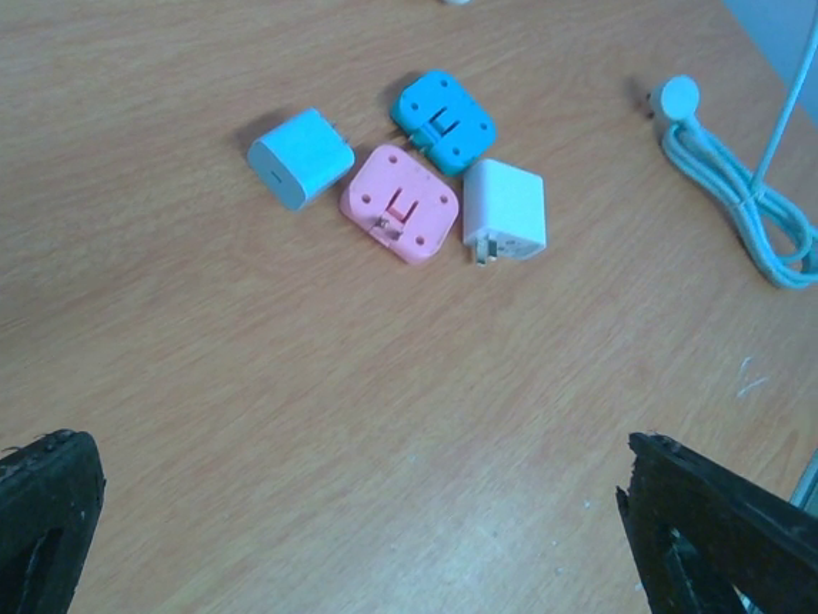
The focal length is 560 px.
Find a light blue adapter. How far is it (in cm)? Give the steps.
Location: (297, 157)
Endpoints: (266, 184), (335, 128)
Size in pixels = sqrt((335 - 266)^2 + (184 - 128)^2) = 89 px
Actual size ≈ 5.0 cm
Depth = focal length * actual size / size in pixels = 560 * 5.0 / 89 = 31.5 cm
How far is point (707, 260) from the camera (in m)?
0.46
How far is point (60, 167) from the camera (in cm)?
27.4
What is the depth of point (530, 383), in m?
0.34
